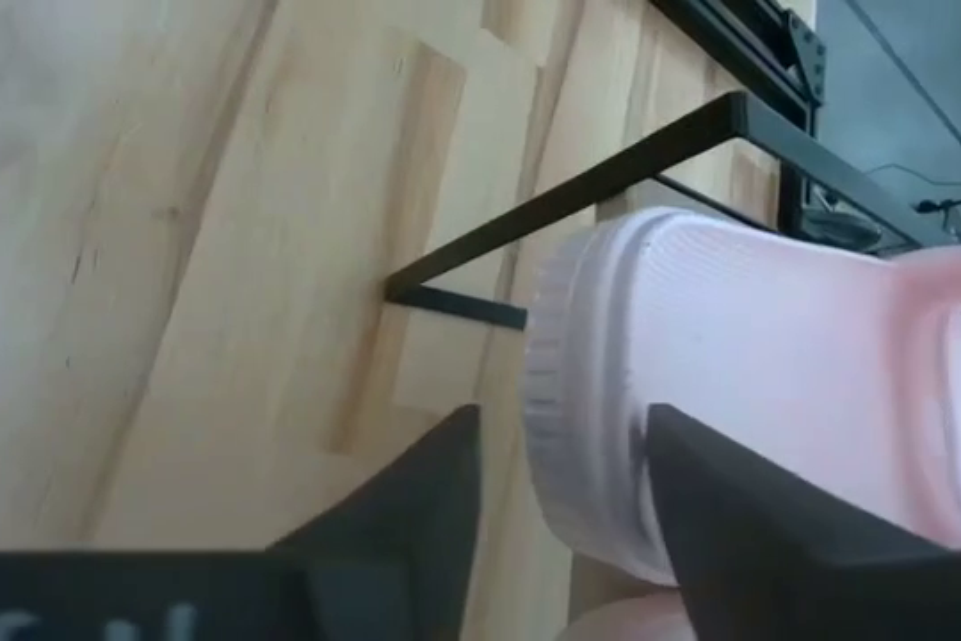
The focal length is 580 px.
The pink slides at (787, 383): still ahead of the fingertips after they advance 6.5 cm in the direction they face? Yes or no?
No
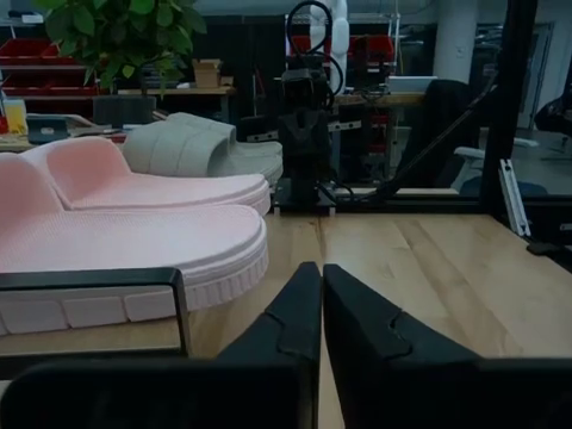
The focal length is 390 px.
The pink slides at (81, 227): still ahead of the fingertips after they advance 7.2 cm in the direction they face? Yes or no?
Yes
